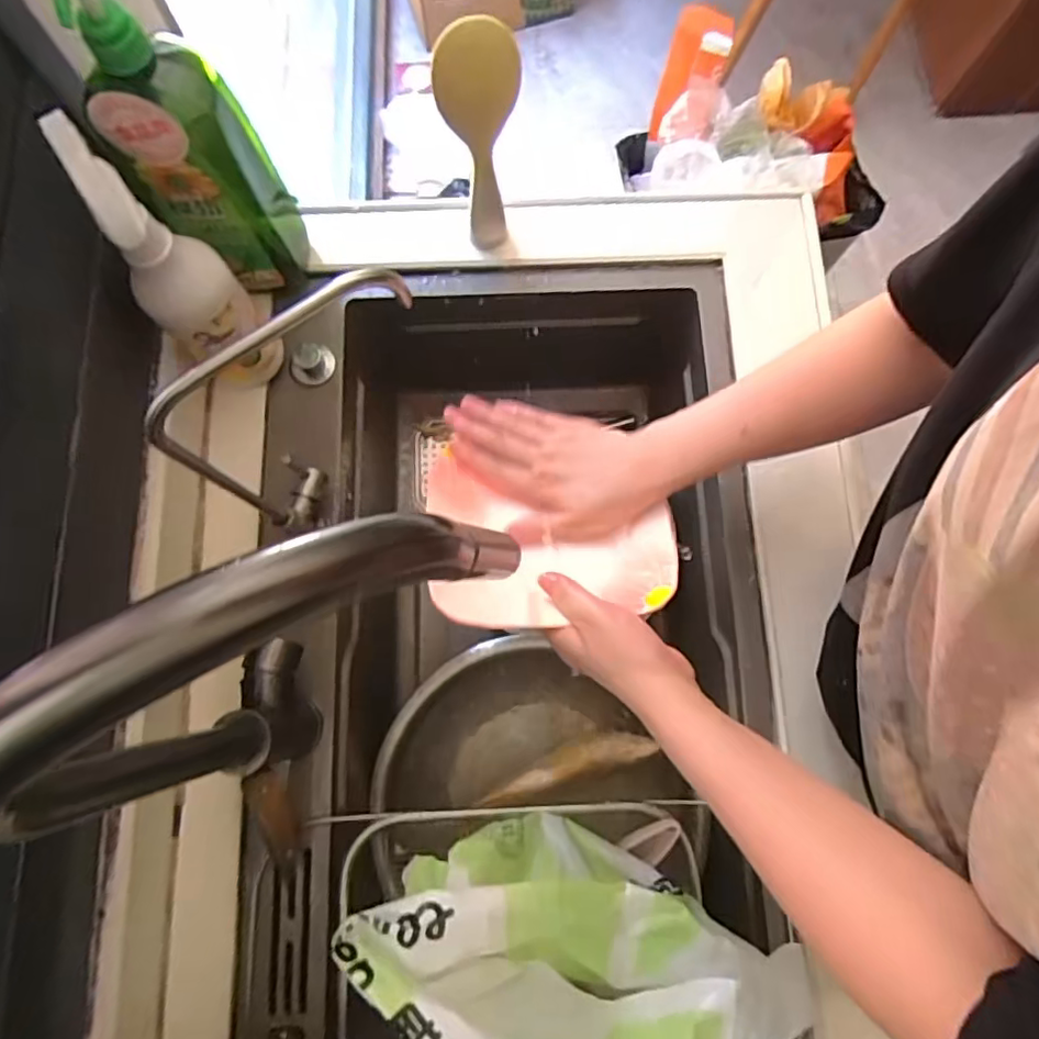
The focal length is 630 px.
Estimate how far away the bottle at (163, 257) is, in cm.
49.3
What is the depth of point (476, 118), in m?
0.510
